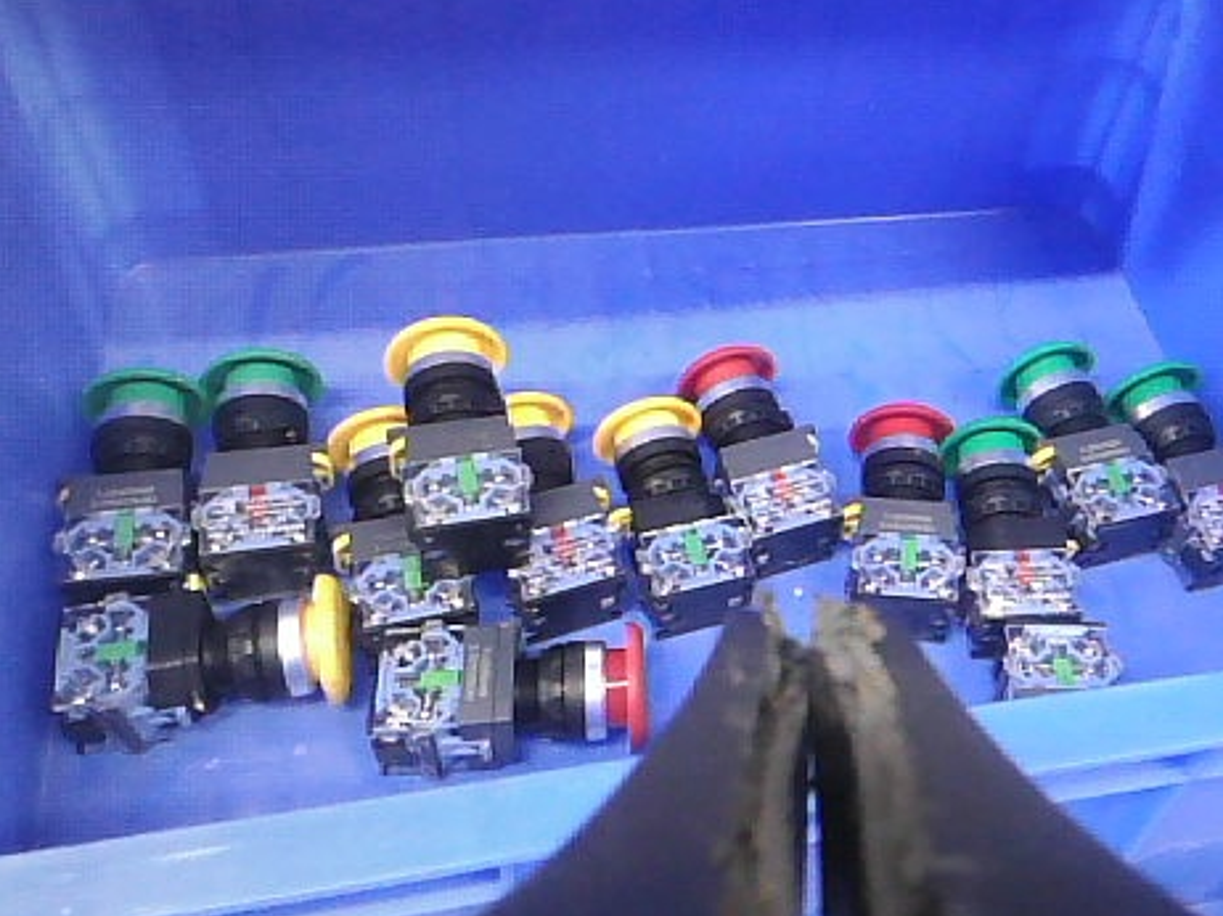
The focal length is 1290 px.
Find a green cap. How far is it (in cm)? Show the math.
Location: (988, 432)
Endpoints: (943, 454), (1034, 426)
Span in pixels = √((1034 − 943)² + (454 − 426)²) = 95 px
Actual span ≈ 3.3 cm
Depth = focal length × actual span / span in pixels = 1290 × 3.3 / 95 = 44.8 cm
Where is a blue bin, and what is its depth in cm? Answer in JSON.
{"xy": [893, 112], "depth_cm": 51.7}
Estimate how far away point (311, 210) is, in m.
0.495
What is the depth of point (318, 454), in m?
0.421
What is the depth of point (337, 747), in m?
0.383
